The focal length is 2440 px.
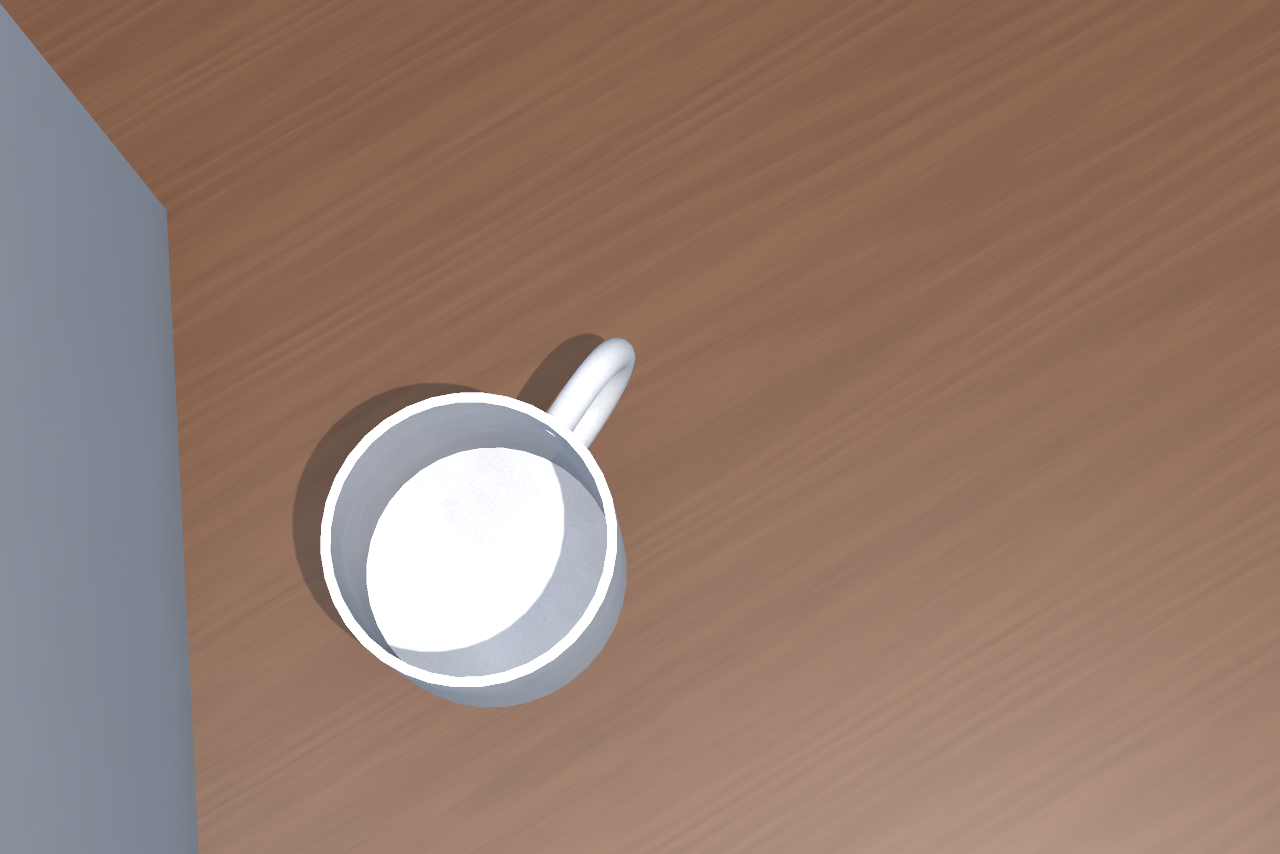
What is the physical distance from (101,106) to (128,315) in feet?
0.370

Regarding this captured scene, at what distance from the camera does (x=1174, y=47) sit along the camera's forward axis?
0.820m

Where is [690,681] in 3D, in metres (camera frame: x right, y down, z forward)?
(0.016, 0.082, 0.785)

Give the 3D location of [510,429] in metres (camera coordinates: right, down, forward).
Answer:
(-0.040, 0.001, 0.760)

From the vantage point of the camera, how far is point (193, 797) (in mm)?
779

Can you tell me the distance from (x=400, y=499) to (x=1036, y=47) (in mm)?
261

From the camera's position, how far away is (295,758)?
78.4 cm

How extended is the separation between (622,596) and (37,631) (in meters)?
0.223

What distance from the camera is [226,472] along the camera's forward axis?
2.632ft

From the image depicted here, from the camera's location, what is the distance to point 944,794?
77.6 cm

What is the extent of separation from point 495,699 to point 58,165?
210 mm

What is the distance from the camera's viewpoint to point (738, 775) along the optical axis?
2.555 ft

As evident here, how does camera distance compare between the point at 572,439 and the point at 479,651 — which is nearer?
the point at 572,439

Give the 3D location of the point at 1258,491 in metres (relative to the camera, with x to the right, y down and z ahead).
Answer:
(0.200, 0.021, 0.791)

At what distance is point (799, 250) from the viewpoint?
0.810 metres

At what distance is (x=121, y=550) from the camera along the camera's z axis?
27.93 inches

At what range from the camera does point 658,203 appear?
2.673ft

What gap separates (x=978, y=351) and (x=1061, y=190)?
6.2cm

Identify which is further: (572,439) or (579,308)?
(579,308)

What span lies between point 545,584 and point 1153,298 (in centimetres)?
22.1
